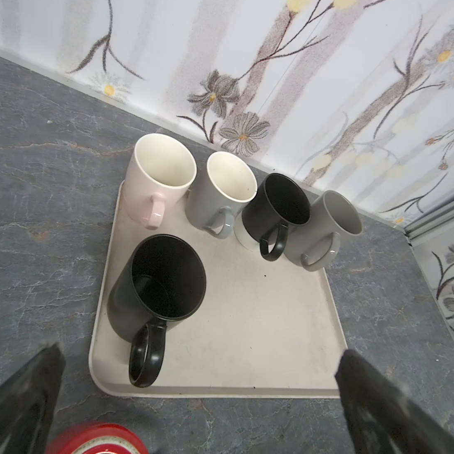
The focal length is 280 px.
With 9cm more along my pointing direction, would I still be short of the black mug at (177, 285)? Yep.
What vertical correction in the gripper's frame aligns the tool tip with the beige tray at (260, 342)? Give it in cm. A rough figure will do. Down 24cm.
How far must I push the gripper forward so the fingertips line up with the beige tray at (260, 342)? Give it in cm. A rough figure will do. Approximately 19cm.
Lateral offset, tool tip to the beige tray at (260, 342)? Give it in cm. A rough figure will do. Right 9cm.
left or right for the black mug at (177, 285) Left.
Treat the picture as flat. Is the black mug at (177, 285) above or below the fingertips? Above.
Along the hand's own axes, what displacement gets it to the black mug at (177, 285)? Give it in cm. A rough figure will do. Left 2cm, down 13cm and forward 18cm.
